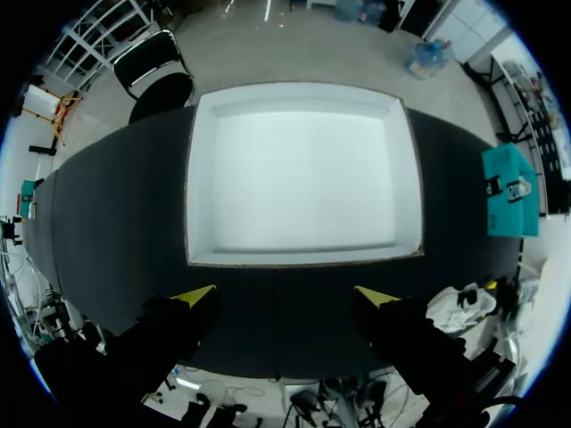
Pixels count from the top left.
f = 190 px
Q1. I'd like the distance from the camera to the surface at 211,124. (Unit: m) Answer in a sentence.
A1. In this image, the depth of the surface at 211,124 is roughly 0.325 m.

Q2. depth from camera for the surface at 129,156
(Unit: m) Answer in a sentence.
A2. The surface at 129,156 has a depth from the camera of 0.353 m.

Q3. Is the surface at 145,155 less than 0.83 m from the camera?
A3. yes

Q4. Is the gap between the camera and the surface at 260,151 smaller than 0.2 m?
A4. no

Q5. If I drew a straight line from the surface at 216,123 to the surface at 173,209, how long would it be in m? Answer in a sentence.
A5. The distance from the surface at 216,123 to the surface at 173,209 is 0.205 m.

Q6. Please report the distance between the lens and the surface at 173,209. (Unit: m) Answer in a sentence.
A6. Measured from the camera, the surface at 173,209 is 0.351 m away.

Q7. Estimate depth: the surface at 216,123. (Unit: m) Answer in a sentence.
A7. The surface at 216,123 lies at roughly 0.348 m from the camera.

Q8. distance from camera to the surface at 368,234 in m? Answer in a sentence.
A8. The z-distance from the camera to the surface at 368,234 is 0.348 m.

